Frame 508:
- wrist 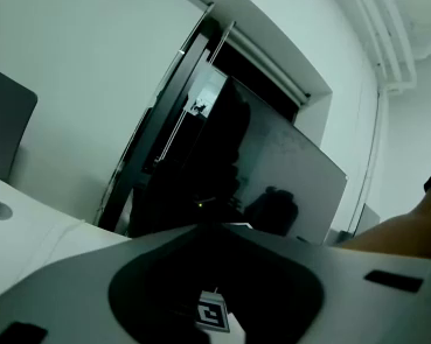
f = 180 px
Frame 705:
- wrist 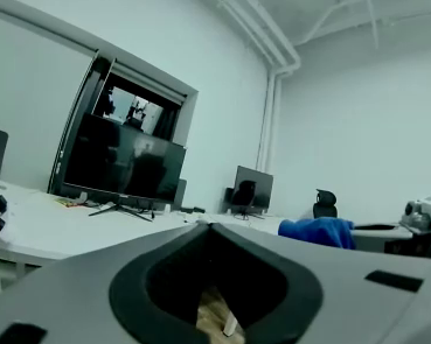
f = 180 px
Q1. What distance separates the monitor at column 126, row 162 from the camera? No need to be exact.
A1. 86 cm

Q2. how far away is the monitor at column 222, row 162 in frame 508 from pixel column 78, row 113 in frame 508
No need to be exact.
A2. 54 cm

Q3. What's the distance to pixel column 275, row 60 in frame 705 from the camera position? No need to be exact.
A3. 215 cm

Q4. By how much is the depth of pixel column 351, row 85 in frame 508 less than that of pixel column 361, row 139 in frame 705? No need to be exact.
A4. 56 cm

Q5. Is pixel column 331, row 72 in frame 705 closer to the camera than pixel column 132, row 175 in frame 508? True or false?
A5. false

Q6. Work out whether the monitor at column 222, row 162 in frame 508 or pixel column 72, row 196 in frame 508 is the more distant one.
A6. pixel column 72, row 196 in frame 508

